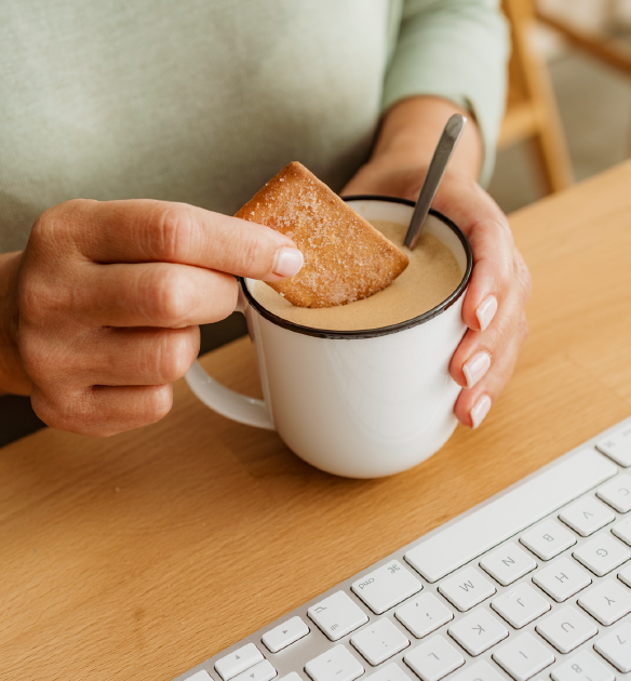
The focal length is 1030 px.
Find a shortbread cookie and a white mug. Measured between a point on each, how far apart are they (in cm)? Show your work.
Shortbread cookie: at (323, 240), depth ≈ 38.9 cm
White mug: at (354, 374), depth ≈ 37.3 cm
Gap across the image ≈ 5.1 cm
Depth gap = 38.9 − 37.3 = 1.6 cm
Total distance = √(gap across the image² + depth gap²) = √(5.1² + 1.6²) = 5.3 cm
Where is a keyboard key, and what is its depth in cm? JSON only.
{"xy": [509, 515], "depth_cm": 39.7}
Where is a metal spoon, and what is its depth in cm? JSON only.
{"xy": [434, 176], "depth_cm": 41.7}
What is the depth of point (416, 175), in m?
0.491
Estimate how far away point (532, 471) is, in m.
0.418
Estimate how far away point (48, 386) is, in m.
0.402
